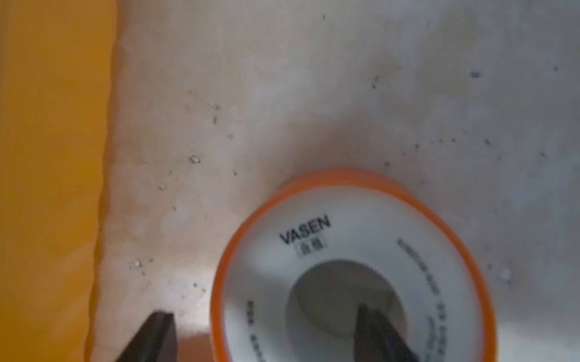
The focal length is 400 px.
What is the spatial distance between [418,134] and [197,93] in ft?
0.236

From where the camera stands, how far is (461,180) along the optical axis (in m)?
0.127

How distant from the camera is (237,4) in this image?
12.3 cm

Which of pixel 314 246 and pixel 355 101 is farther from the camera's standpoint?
pixel 355 101

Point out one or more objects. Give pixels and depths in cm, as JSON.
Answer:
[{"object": "white VASEN tape roll", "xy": [306, 246], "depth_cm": 10.2}]

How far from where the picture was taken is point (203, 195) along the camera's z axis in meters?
0.134

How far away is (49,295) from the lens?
10.8 cm

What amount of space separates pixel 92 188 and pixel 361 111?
3.51 inches

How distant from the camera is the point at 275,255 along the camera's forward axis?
103 millimetres

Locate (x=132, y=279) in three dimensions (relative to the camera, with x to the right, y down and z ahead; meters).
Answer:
(-0.056, 0.032, 0.142)

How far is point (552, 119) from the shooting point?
0.122 m

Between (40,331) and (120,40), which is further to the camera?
(120,40)

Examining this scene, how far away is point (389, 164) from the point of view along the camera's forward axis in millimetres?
128

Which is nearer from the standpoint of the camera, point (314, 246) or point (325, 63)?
point (314, 246)

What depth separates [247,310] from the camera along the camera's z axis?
0.106m

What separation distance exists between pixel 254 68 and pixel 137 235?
68 millimetres

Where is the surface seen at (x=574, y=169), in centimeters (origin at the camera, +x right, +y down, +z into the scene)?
(8.1, -0.4, 12.4)
